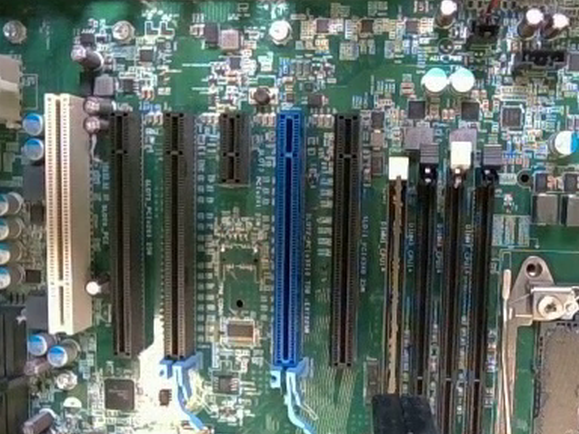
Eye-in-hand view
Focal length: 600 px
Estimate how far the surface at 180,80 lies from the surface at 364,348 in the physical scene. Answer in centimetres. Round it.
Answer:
12 cm
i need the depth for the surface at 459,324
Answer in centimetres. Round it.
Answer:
21 cm
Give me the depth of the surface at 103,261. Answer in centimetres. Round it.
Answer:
23 cm
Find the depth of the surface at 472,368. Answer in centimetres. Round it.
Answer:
21 cm
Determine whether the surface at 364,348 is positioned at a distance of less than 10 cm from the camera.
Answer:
no
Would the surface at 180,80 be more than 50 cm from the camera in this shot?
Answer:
no
